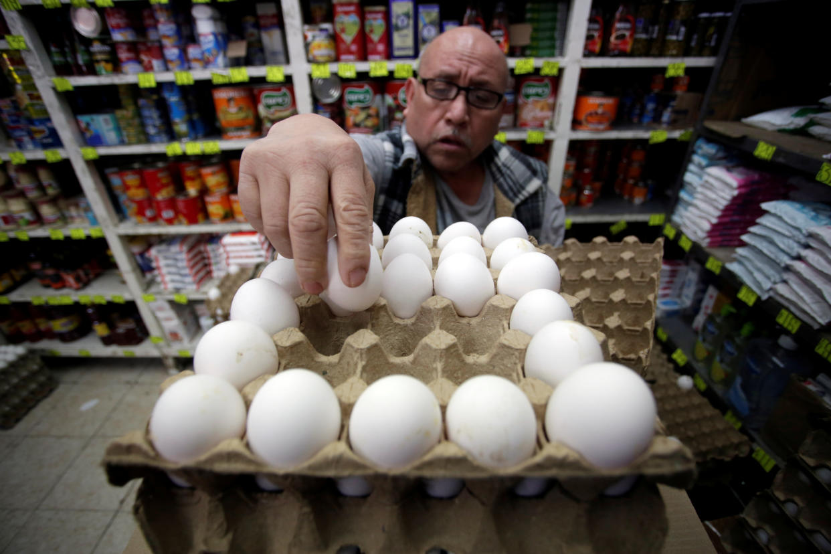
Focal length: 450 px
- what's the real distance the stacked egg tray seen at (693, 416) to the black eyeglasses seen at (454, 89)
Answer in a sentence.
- The actual distance between the stacked egg tray seen at (693, 416) and the black eyeglasses seen at (454, 89) is close to 78.4 cm.
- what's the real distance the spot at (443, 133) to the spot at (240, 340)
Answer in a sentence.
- The actual distance between the spot at (443, 133) and the spot at (240, 340) is close to 53.1 cm.
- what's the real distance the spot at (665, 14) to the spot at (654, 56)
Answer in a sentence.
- The actual distance between the spot at (665, 14) and the spot at (654, 56) is close to 8.1 cm.
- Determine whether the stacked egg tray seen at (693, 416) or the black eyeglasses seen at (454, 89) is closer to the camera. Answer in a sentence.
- In this photo, of the stacked egg tray seen at (693, 416) and the black eyeglasses seen at (454, 89), the one closer to the camera is the black eyeglasses.
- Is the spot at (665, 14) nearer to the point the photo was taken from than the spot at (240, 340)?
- no
